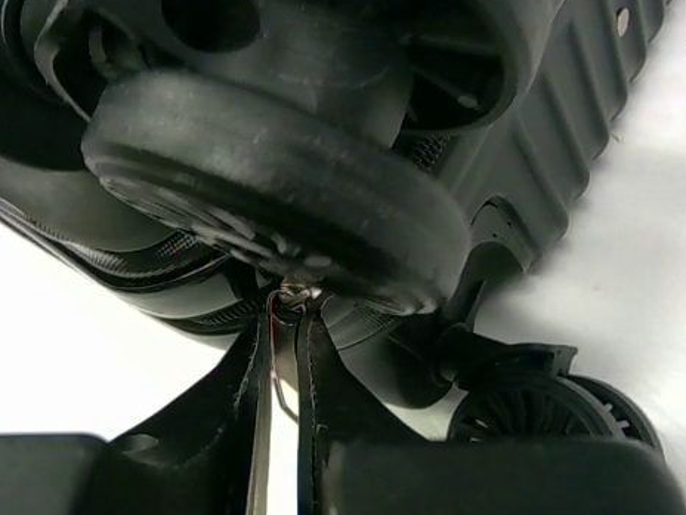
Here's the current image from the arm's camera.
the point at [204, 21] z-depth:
7.1 cm
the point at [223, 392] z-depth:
9.2 cm
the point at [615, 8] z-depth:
18.9 cm
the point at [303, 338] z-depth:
12.0 cm
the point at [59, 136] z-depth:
10.5 cm
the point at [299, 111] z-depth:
6.4 cm
